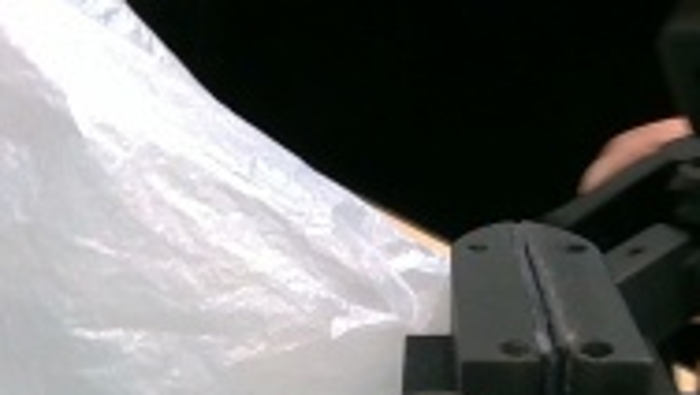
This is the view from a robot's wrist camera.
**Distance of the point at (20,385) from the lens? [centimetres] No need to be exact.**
roughly 14cm

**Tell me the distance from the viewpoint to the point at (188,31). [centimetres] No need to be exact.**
roughly 176cm

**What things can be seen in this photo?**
A crinkled whitish plastic sheet or bag, a dark gripper, and a bit of what looks like a person's finger or hand are in view.

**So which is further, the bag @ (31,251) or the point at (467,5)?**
the point at (467,5)

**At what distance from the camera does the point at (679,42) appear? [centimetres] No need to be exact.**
roughly 14cm

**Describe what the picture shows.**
A dark gripper with its jaws together is beside a shiny, wrinkled, whitish plastic material, against a black background.

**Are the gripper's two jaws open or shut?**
Shut, or very nearly so

